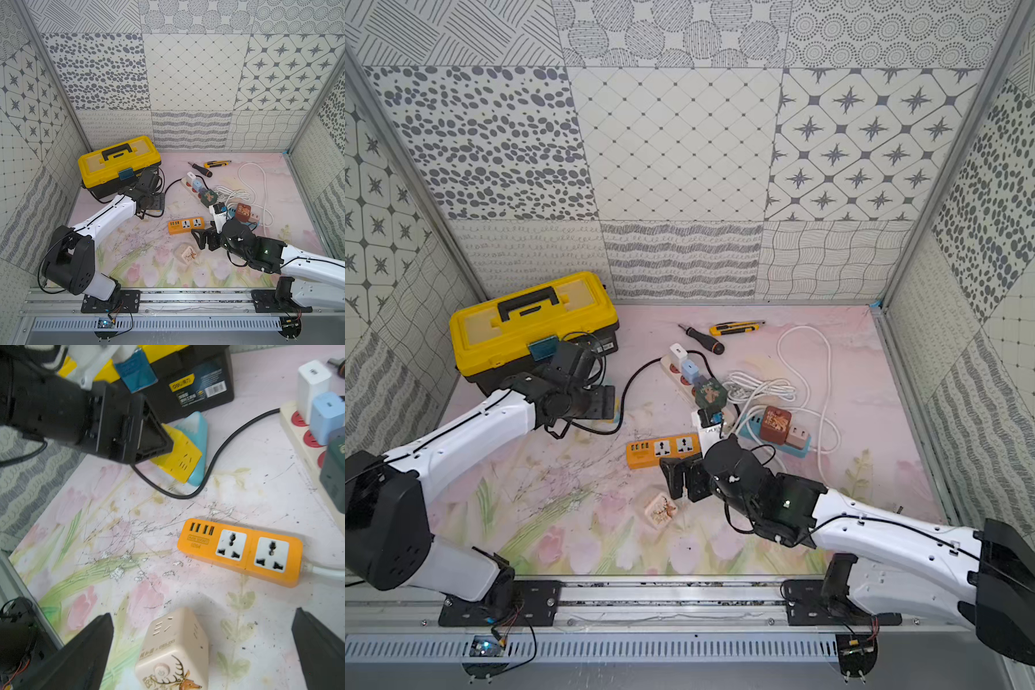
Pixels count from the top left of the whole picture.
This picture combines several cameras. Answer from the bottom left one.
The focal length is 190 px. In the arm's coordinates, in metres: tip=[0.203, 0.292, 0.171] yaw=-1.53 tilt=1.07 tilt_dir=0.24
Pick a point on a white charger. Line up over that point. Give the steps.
White charger: pixel (312, 384)
Spot straight below the gripper: (249, 638)
Error right in the picture ≈ 0.123 m
Error up in the picture ≈ 0.250 m
Picture right, in the arm's axes = (cos(yaw), sin(yaw)) = (cos(-1.53), sin(-1.53)) = (0.041, -0.999)
Picture up, in the arm's axes = (-sin(yaw), cos(yaw)) = (0.999, 0.041)
Move = error right * picture right + error up * picture up = 0.123 * (0.041, -0.999) + 0.250 * (0.999, 0.041) = (0.255, -0.113) m
Goal = tip + move = (0.203, 0.292) + (0.255, -0.113) = (0.458, 0.179) m
Length of the move = sqrt(0.255^2 + (-0.113)^2) = 0.279 m
Already lined up (within 0.02 m)? 0.279 >= 0.02, so no
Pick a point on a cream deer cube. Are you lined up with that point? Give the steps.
Cream deer cube: pixel (174, 649)
Spot straight below the gripper: (249, 638)
Error right in the picture ≈ -0.057 m
Error up in the picture ≈ -0.010 m
Picture right, in the arm's axes = (cos(yaw), sin(yaw)) = (cos(-1.53), sin(-1.53)) = (0.041, -0.999)
Picture up, in the arm's axes = (-sin(yaw), cos(yaw)) = (0.999, 0.041)
Move = error right * picture right + error up * picture up = -0.057 * (0.041, -0.999) + (-0.010) * (0.999, 0.041) = (-0.012, 0.057) m
Goal = tip + move = (0.203, 0.292) + (-0.012, 0.057) = (0.191, 0.349) m
Length of the move = sqrt((-0.012)^2 + 0.057^2) = 0.058 m
Lined up (within 0.02 m)? 0.058 >= 0.02, so no
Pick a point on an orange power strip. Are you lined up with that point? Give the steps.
Orange power strip: pixel (240, 551)
Spot straight below the gripper: (249, 638)
Error right in the picture ≈ 0.005 m, ignoring height (the point only appears left of the landing spot because of the viewpoint)
Error up in the picture ≈ 0.086 m
Picture right, in the arm's axes = (cos(yaw), sin(yaw)) = (cos(-1.53), sin(-1.53)) = (0.041, -0.999)
Picture up, in the arm's axes = (-sin(yaw), cos(yaw)) = (0.999, 0.041)
Move = error right * picture right + error up * picture up = 0.005 * (0.041, -0.999) + 0.086 * (0.999, 0.041) = (0.086, -0.001) m
Goal = tip + move = (0.203, 0.292) + (0.086, -0.001) = (0.289, 0.291) m
Length of the move = sqrt(0.086^2 + (-0.001)^2) = 0.086 m
Lined up (within 0.02 m)? 0.086 >= 0.02, so no
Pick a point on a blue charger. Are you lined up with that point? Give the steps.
Blue charger: pixel (327, 416)
Spot straight below the gripper: (249, 638)
Error right in the picture ≈ 0.131 m
Error up in the picture ≈ 0.209 m
Picture right, in the arm's axes = (cos(yaw), sin(yaw)) = (cos(-1.53), sin(-1.53)) = (0.041, -0.999)
Picture up, in the arm's axes = (-sin(yaw), cos(yaw)) = (0.999, 0.041)
Move = error right * picture right + error up * picture up = 0.131 * (0.041, -0.999) + 0.209 * (0.999, 0.041) = (0.214, -0.122) m
Goal = tip + move = (0.203, 0.292) + (0.214, -0.122) = (0.417, 0.170) m
Length of the move = sqrt(0.214^2 + (-0.122)^2) = 0.246 m
Lined up (within 0.02 m)? 0.246 >= 0.02, so no
